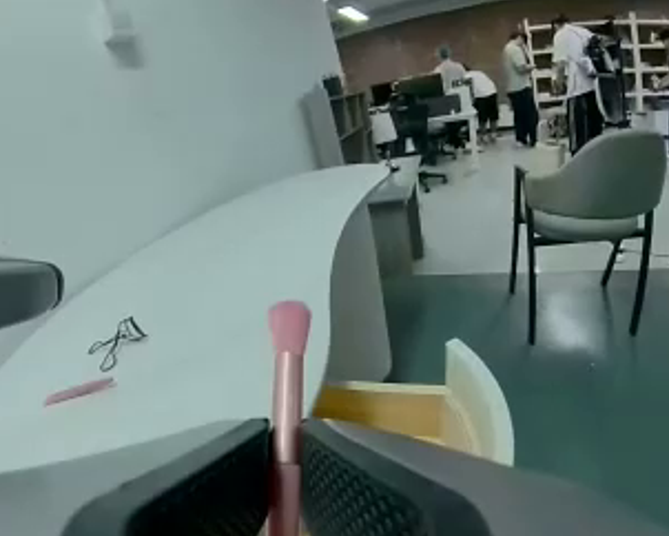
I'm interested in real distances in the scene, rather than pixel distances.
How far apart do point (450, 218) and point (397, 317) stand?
1.701 metres

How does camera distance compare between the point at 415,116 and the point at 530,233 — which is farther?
the point at 415,116

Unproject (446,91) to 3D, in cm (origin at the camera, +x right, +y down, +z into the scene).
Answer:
(144.3, -217.4, 387.4)

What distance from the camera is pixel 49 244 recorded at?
1.830 feet

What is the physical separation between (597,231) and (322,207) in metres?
0.944

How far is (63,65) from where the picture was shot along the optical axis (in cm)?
54.4

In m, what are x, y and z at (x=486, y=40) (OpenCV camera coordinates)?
(2.567, -3.632, 4.700)

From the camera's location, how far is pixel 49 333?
18.71 inches

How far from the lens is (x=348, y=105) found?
193.0 centimetres

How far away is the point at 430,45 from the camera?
486.9cm

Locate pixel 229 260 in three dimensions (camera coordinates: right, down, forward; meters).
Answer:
(-0.194, -0.014, 0.600)

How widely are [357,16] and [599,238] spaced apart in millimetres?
5185

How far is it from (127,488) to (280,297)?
389mm

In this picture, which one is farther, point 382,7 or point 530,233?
point 382,7

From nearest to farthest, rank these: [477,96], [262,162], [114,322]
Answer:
1. [114,322]
2. [262,162]
3. [477,96]

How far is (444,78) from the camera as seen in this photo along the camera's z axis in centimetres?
392.1

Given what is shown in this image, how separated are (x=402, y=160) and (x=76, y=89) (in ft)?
7.059

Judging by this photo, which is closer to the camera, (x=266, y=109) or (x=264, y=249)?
(x=264, y=249)

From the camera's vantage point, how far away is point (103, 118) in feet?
2.165

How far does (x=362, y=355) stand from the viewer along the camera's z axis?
1.137 m

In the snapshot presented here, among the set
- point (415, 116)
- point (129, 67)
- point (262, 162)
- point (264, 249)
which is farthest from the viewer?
point (415, 116)

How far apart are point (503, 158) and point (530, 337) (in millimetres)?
3833

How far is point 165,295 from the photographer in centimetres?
51.9
